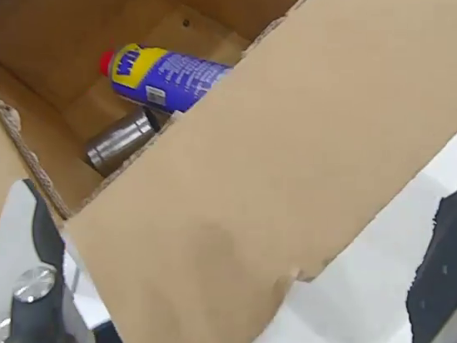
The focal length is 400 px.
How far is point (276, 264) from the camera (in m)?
0.17
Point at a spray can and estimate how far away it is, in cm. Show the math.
Location: (151, 77)
Opposite edges: (155, 106), (168, 52)
Size in pixels = sqrt((168 - 155)^2 + (106 - 52)^2) = 56 px
Physical size: about 5.7 cm
Depth = focal length * physical size / size in pixels = 400 * 5.7 / 56 = 40.7 cm
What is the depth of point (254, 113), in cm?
20.7
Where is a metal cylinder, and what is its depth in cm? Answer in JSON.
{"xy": [132, 131], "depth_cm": 40.9}
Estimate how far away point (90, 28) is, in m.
0.49
